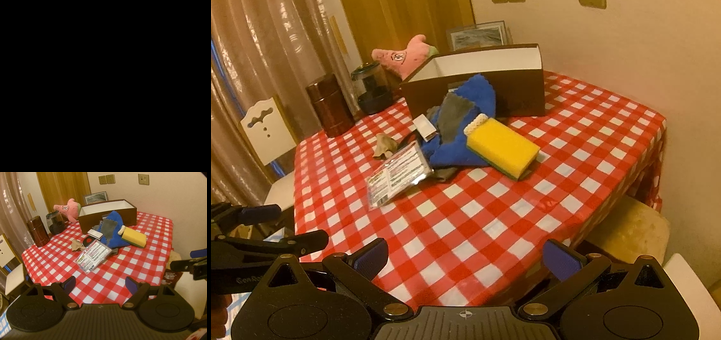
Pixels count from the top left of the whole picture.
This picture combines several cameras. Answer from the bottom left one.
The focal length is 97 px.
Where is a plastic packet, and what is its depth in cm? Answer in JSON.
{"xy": [93, 256], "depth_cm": 39.4}
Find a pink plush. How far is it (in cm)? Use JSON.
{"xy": [68, 209], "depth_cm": 66.0}
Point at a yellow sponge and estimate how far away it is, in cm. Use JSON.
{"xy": [133, 237], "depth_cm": 39.7}
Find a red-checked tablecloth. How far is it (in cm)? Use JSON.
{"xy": [54, 261], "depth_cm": 44.0}
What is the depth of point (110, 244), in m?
0.409
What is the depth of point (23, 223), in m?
1.032
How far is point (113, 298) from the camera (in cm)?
27.2
